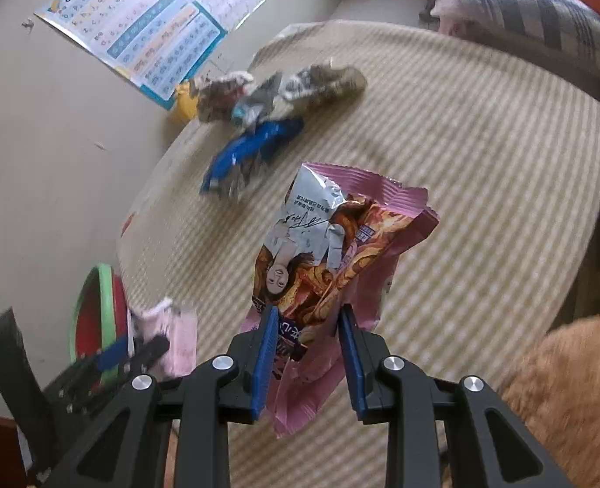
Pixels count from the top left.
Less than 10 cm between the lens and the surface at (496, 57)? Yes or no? no
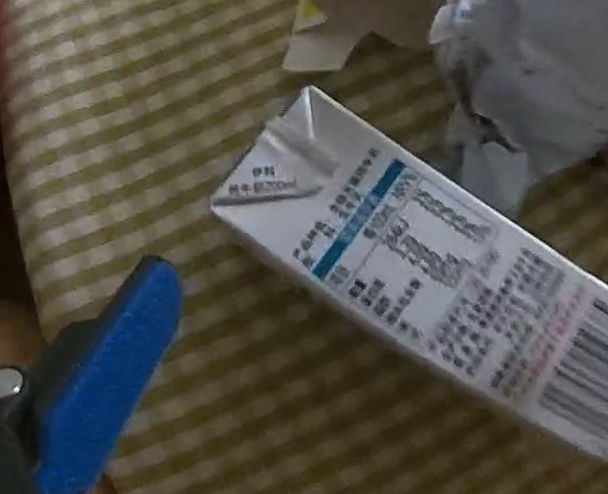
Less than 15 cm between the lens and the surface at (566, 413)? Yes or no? yes
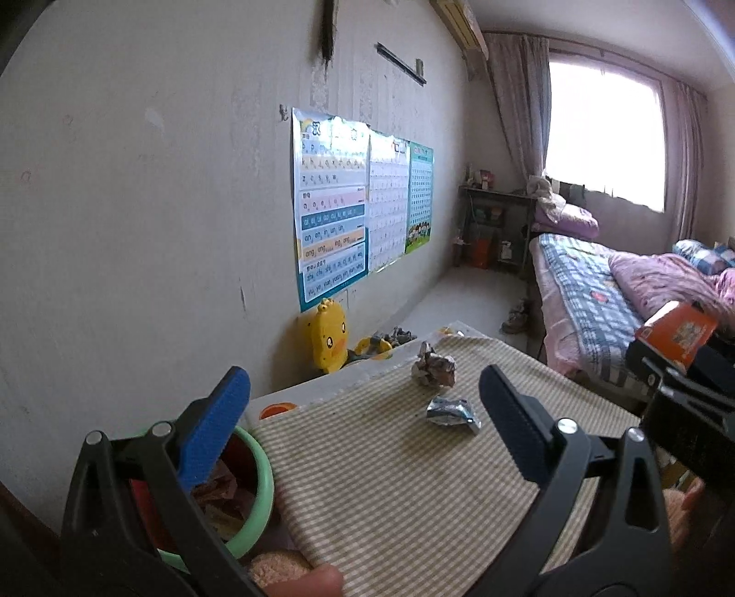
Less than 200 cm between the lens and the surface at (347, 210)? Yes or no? yes
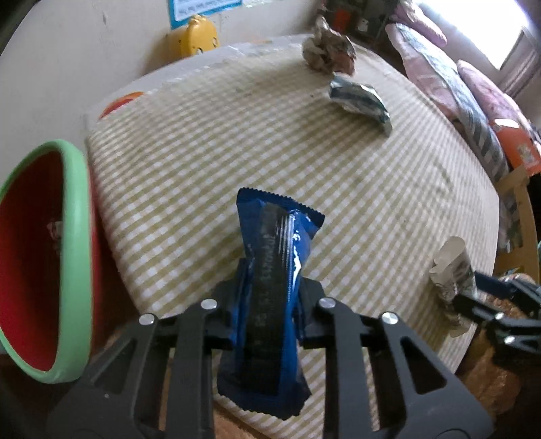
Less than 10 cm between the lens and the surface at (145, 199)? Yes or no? no
